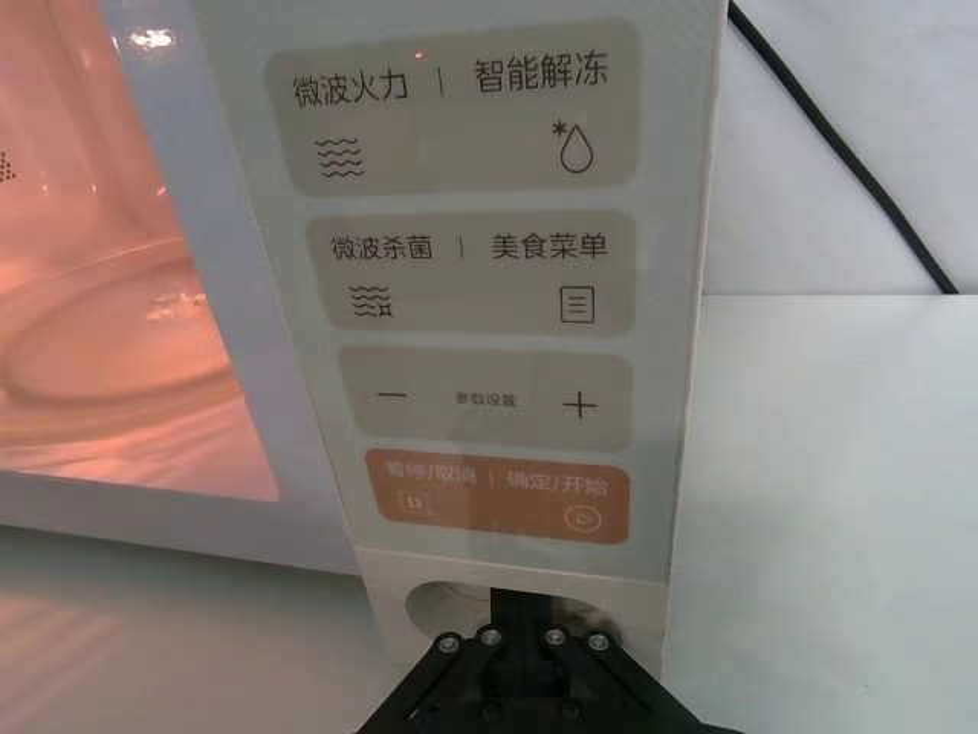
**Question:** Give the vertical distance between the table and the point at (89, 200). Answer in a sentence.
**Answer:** Relative to the table, the height of the point at (89, 200) is 8.6 centimetres.

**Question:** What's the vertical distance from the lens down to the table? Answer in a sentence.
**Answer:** The camera is 18.7 centimetres above the table.

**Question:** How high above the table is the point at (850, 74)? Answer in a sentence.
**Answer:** Relative to the table, the height of the point at (850, 74) is 13.6 centimetres.

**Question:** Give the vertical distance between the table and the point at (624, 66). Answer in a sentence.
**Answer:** The point at (624, 66) is 17.8 centimetres above the table.

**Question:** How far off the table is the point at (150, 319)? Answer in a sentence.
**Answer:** Relative to the table, the height of the point at (150, 319) is 5.2 centimetres.

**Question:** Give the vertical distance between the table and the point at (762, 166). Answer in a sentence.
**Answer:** Measured up from the table, the point at (762, 166) is at 8.6 centimetres.

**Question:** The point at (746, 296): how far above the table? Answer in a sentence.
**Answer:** Relative to the table, the height of the point at (746, 296) is 0.0 centimetres.

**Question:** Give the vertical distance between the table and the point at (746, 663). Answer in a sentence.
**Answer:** The point at (746, 663) is 0.0 centimetres above the table.

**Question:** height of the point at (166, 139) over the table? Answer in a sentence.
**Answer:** Relative to the table, the height of the point at (166, 139) is 17.1 centimetres.

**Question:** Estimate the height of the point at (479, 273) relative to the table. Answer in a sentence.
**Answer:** Relative to the table, the height of the point at (479, 273) is 14.6 centimetres.

